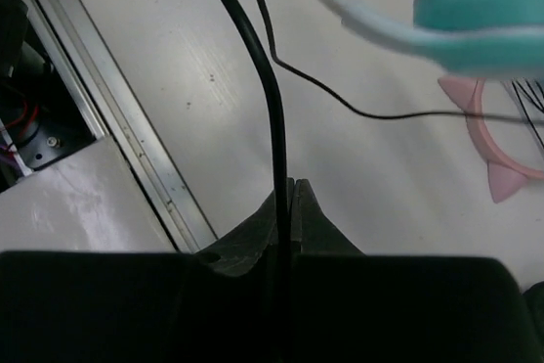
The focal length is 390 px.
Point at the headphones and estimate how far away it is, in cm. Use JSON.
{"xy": [510, 3], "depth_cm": 14.9}
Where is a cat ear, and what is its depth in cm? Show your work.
Location: (506, 181)
Opposite edges: (489, 183), (526, 181)
Size in the image = sqrt((526 - 489)^2 + (183 - 181)^2) = 37 px
True size: about 4.3 cm
Depth = focal length * true size / size in the image = 390 * 4.3 / 37 = 45.3 cm
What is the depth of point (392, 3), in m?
0.509
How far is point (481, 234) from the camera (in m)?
0.462
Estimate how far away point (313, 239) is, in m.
0.086
